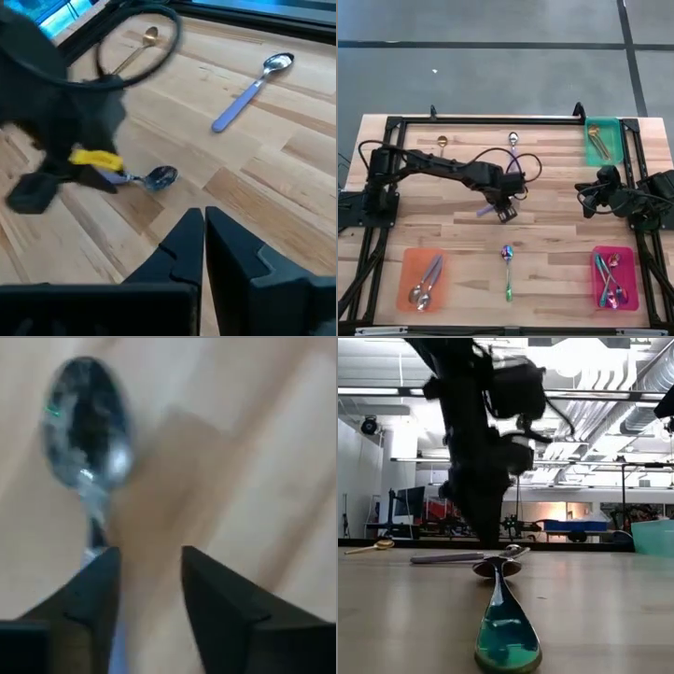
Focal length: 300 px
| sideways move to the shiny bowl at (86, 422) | Left: 24 mm. |
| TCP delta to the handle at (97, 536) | Left: 22 mm, up: 1 mm, forward: 18 mm. |
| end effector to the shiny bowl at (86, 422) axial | 12 mm. |
